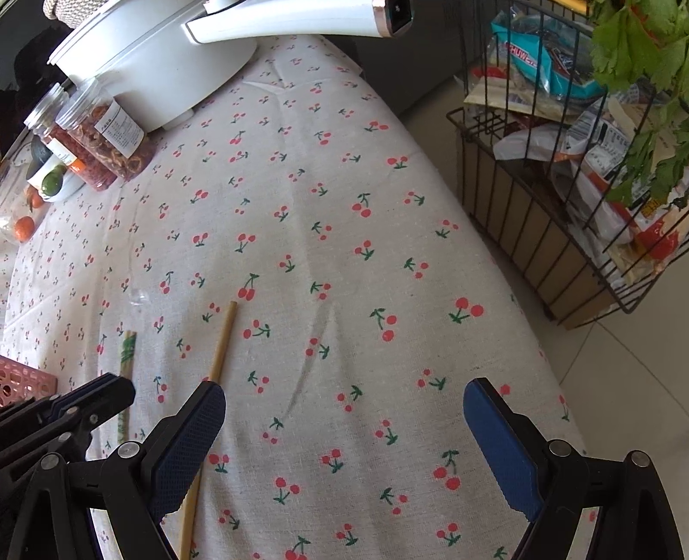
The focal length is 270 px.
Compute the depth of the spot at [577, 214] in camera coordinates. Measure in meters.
about 0.245 m
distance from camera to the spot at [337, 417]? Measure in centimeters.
about 14.7 cm
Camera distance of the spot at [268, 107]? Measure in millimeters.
about 262 mm
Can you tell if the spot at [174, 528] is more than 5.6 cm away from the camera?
yes
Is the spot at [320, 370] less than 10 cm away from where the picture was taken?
no
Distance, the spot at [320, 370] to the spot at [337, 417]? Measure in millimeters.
about 26 mm
